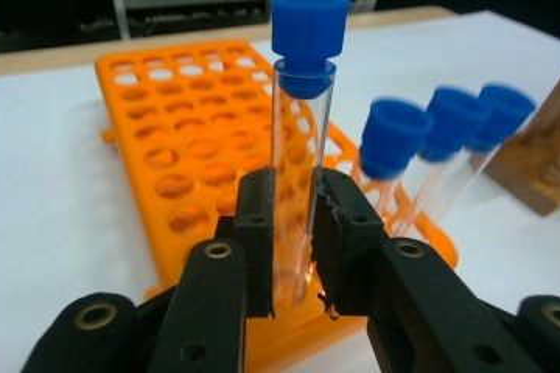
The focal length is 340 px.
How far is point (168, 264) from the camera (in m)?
0.13
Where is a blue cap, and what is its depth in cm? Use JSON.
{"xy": [400, 125], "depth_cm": 8.6}
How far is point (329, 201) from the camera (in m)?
0.09
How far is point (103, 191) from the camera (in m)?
0.22
